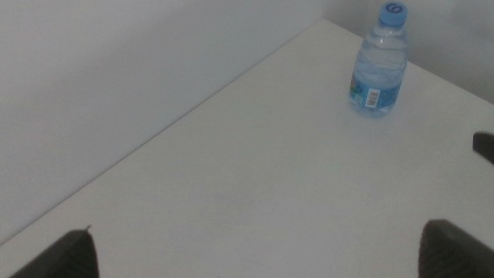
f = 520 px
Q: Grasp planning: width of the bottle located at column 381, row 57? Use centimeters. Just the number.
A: 6.2
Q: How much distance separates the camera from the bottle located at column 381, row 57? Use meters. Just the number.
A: 0.656
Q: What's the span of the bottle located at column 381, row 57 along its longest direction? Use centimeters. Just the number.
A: 15.5
